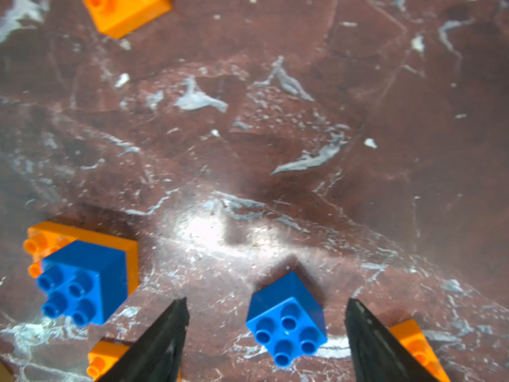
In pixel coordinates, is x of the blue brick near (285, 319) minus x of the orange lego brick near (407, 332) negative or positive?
Negative.
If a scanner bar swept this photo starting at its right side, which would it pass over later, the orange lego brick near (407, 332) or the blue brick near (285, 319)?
The blue brick.
